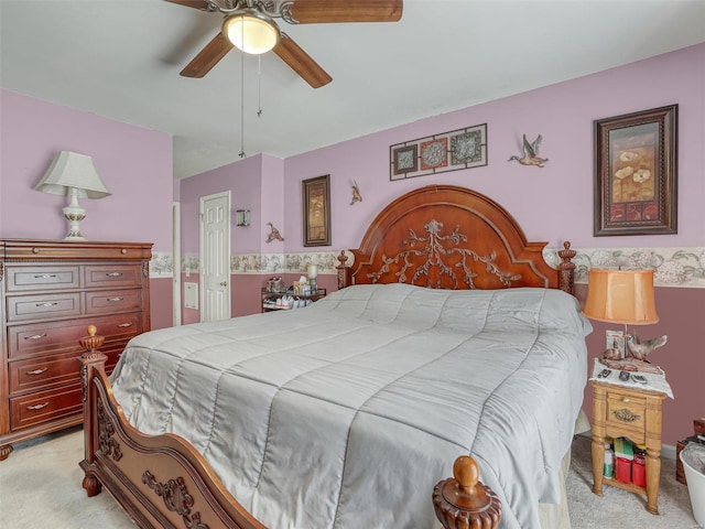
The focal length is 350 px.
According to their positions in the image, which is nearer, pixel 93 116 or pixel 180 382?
pixel 180 382

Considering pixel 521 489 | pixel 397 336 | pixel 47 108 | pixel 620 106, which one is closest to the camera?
pixel 521 489

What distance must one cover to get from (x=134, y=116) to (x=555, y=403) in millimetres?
3767

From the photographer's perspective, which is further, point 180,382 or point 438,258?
point 438,258

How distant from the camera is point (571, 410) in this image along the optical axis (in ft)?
5.09

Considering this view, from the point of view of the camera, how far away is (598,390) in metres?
1.86

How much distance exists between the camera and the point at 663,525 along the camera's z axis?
5.32 ft

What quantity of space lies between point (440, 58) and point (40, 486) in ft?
11.3

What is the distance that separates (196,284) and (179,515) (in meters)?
4.20

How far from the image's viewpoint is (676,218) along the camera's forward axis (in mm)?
2150

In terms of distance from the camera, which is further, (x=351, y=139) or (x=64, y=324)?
(x=351, y=139)

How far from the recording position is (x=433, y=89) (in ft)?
8.86

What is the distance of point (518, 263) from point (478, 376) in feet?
5.52

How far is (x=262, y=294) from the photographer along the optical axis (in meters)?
4.00

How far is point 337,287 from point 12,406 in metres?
2.62

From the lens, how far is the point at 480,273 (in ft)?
9.25

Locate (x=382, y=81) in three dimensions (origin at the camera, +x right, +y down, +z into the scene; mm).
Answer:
(220, -1334, 2566)

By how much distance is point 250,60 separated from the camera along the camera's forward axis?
2.27 m

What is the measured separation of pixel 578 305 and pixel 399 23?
208cm

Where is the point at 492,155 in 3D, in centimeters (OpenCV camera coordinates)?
(114, -88, 286)

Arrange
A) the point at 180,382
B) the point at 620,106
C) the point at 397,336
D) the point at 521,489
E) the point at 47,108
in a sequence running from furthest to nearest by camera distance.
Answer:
the point at 47,108, the point at 620,106, the point at 397,336, the point at 180,382, the point at 521,489

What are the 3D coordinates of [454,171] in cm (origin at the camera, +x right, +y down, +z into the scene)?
(88, -81, 305)

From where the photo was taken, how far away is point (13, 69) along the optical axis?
94.5 inches
